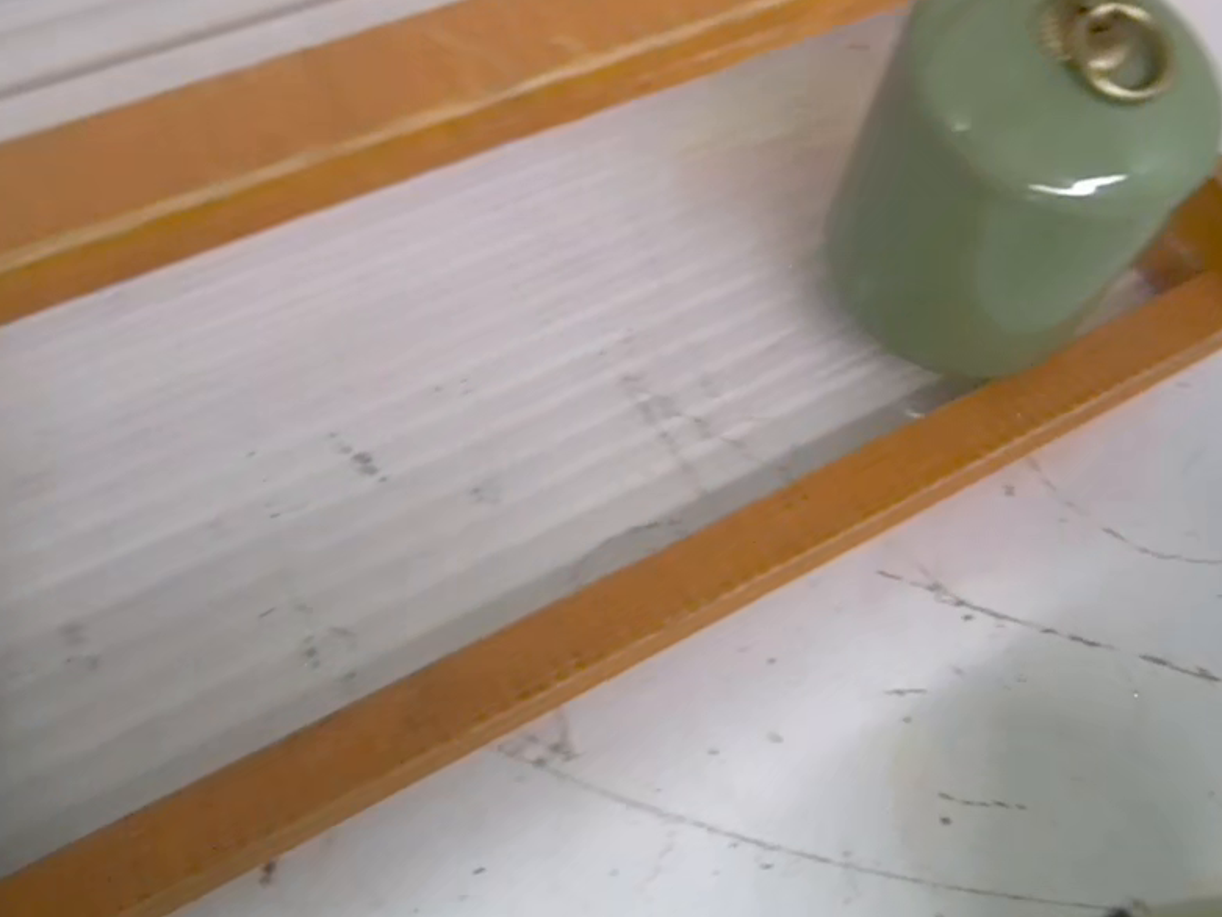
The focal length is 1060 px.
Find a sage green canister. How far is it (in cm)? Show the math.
Position in the image: (1039, 141)
Opposite edges: (892, 61), (1132, 262)
Apparent size = sqrt((1132 - 892)^2 + (262 - 61)^2) = 313 px
Actual size: about 7.0 cm
Depth = focal length * actual size / apparent size = 1060 * 7.0 / 313 = 23.7 cm
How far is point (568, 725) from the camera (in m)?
0.259
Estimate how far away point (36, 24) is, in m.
0.141
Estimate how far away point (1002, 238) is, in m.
0.238
